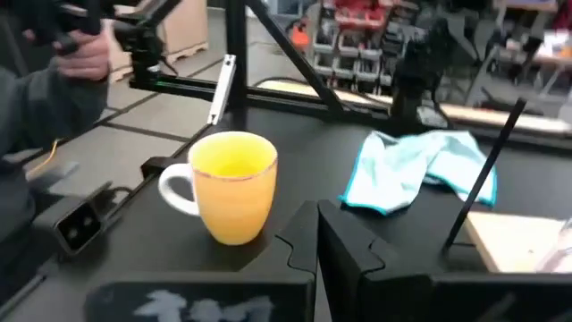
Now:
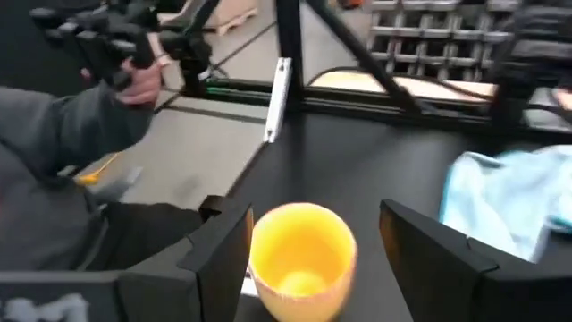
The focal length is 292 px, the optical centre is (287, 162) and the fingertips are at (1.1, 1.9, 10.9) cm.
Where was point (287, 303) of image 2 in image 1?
[219, 183]
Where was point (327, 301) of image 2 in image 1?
[253, 186]
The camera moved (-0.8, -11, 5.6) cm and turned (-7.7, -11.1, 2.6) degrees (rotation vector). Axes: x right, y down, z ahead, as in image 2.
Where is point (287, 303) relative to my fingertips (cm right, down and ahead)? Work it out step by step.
In image 1: (219, 183)
Lens distortion: small
With the camera's turn undone = (219, 183) rotated by (7.7, 11.1, -2.6) degrees = (277, 145)
Disparity in y = 145 − 303 = -158 px
Pixels from centre = 145 − 162 = -17 px
Depth = (focal length × move down − pixels from centre × move ahead) ÷ disparity = (292 × (-11) − (-17) × 5.6) ÷ (-158) = (-3212 − (-95.2)) ÷ (-158) = -3116.8 ÷ (-158) = 19.7 cm
Right of the camera = (x − centre x) × depth ÷ focal length = (287 − 287) × 19.7 ÷ 292 = 0.0 cm
Down from the camera = (y − centre y) × depth ÷ focal length = (303 − 162) × 19.7 ÷ 292 = 9.5 cm
Offset = (right, down, depth) − fingertips = (0.0, 9.5, 19.7) − (1.1, 1.9, 10.9) = (-1.1, 7.6, 8.8) cm
Between the fingers? no
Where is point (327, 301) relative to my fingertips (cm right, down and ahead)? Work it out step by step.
In image 1: (253, 186)
Lens distortion: small
With the camera's turn undone = (253, 186) rotated by (7.7, 11.1, -2.6) degrees = (310, 147)
Disparity in y = 147 − 301 = -154 px
Pixels from centre = 147 − 162 = -15 px
Depth = (focal length × move down − pixels from centre × move ahead) ÷ disparity = (292 × (-11) − (-15) × 5.6) ÷ (-154) = (-3212 − (-84)) ÷ (-154) = -3128 ÷ (-154) = 20.3 cm
Right of the camera = (x − centre x) × depth ÷ focal length = (327 − 287) × 20.3 ÷ 292 = 2.8 cm
Down from the camera = (y − centre y) × depth ÷ focal length = (301 − 162) × 20.3 ÷ 292 = 9.7 cm
Offset = (right, down, depth) − fingertips = (2.8, 9.7, 20.3) − (1.1, 1.9, 10.9) = (1.7, 7.8, 9.4) cm
Between the fingers? no
